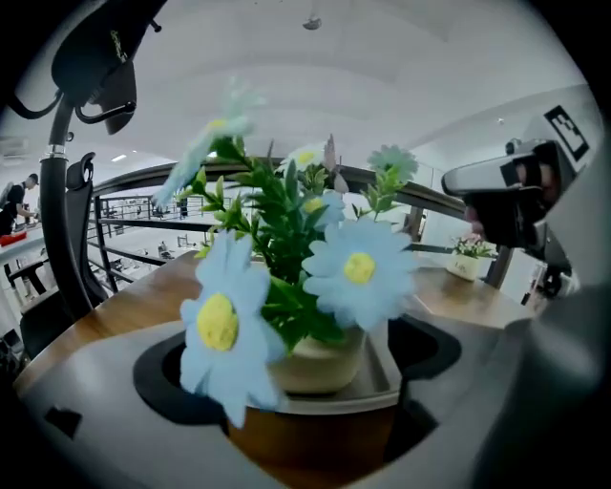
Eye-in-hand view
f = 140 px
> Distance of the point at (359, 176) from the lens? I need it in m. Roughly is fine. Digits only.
0.41
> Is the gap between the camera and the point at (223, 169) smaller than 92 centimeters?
yes
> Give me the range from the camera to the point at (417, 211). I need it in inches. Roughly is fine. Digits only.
72
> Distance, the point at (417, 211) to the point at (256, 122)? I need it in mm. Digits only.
4519
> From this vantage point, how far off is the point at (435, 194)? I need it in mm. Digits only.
438
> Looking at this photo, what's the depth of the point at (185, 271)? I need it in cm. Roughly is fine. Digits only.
25
